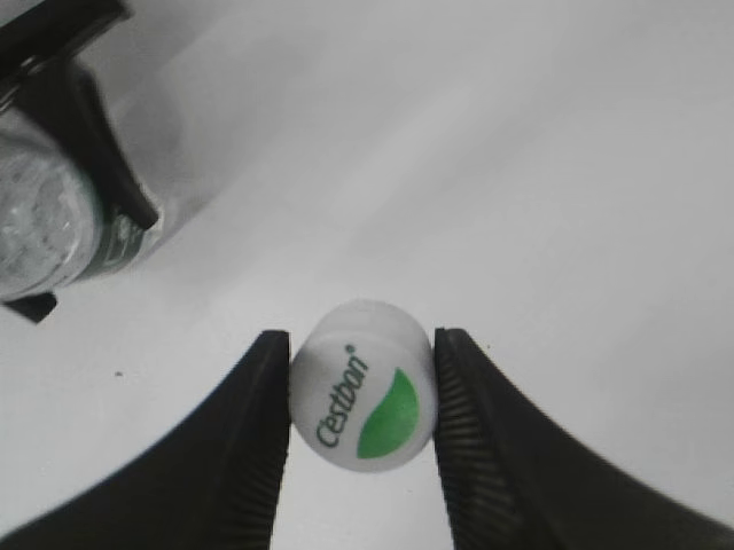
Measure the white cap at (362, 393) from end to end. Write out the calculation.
True size ≈ 3.4 cm
Edges: (362, 300), (362, 471)
Size in pixels = 471 - 300 = 171 px
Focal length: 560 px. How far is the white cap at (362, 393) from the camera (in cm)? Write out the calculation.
Depth = focal length * true size / size in pixels = 560 * 3.4 / 171 = 11.1 cm
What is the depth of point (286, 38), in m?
0.296
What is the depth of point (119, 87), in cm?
29.5
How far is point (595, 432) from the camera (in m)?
0.320
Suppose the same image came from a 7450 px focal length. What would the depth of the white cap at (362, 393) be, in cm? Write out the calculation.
Depth = focal length * true size / size in pixels = 7450 * 3.4 / 171 = 148.1 cm
